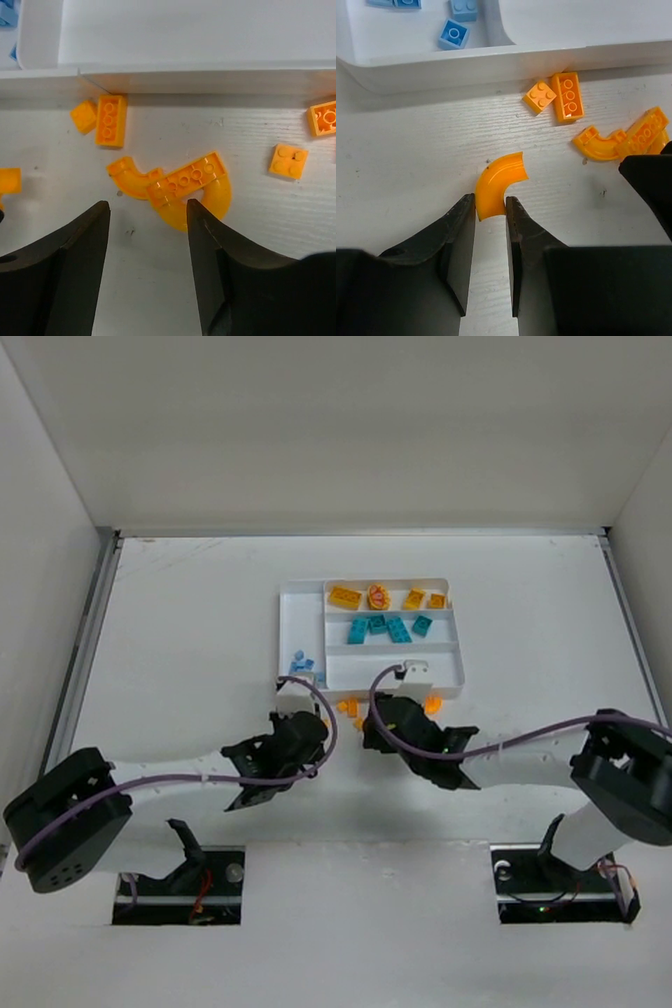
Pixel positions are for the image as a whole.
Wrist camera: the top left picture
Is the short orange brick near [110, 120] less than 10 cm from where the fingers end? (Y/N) Y.
